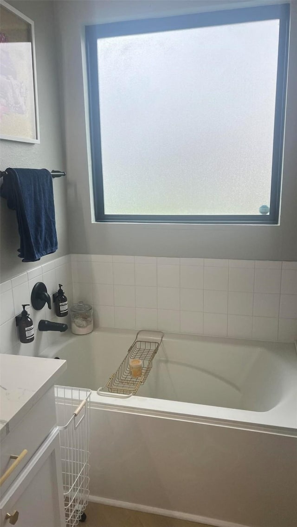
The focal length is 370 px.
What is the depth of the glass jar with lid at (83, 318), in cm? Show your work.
Edges: (81, 301), (81, 335)
Real size ≈ 20.9 cm
Apparent size = 335 - 301 = 34 px
Distance from the camera = focal length × real size / apparent size = 370 × 20.9 / 34 = 227.4 cm
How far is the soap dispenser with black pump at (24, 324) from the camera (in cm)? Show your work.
Edges: (22, 305), (30, 343)
Real size ≈ 18.5 cm
Apparent size = √((30 - 22)² + (343 - 305)²) = 39 px
Distance from the camera = focal length × real size / apparent size = 370 × 18.5 / 39 = 175.5 cm
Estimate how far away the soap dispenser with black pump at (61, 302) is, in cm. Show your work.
Edges: (58, 284), (64, 316)
Real size ≈ 19.0 cm
Apparent size = √((64 - 58)² + (316 - 284)²) = 33 px
Distance from the camera = focal length × real size / apparent size = 370 × 19.0 / 33 = 213.0 cm
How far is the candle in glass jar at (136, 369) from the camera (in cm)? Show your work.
Edges: (135, 358), (135, 378)
Real size ≈ 10.2 cm
Apparent size = 378 - 358 = 20 px
Distance from the camera = focal length × real size / apparent size = 370 × 10.2 / 20 = 188.7 cm
